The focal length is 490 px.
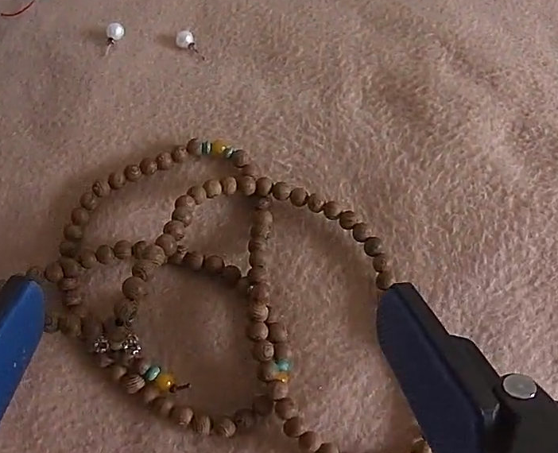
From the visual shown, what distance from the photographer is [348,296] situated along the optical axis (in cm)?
16.3

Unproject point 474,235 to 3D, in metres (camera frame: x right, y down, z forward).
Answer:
(0.073, 0.005, 0.173)

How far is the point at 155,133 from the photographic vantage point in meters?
0.19

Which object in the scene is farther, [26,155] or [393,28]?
[393,28]

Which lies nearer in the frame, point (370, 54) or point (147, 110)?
point (147, 110)

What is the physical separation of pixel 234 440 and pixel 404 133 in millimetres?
133

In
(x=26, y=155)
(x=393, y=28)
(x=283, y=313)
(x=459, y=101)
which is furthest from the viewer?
(x=393, y=28)

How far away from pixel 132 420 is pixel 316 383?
0.191 feet

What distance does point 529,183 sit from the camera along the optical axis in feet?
0.60

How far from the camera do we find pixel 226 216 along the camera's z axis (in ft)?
0.57

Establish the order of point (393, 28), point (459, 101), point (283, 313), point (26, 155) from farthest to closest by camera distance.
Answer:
point (393, 28) → point (459, 101) → point (26, 155) → point (283, 313)

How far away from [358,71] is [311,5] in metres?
0.05

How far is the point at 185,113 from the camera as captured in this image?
19.5cm

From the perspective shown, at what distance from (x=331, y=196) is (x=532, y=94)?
118 millimetres

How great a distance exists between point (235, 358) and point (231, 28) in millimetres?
153

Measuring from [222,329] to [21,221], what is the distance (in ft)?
0.29

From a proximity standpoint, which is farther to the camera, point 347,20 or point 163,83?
point 347,20

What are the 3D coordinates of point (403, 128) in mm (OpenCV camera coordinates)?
(52, -39, 196)

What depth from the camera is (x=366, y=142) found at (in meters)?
0.19

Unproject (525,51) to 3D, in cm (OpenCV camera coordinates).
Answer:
(13.2, -8.4, 22.1)

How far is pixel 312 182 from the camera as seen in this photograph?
0.18 m

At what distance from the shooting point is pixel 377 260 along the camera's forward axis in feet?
0.54

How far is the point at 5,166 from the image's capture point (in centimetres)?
17.9
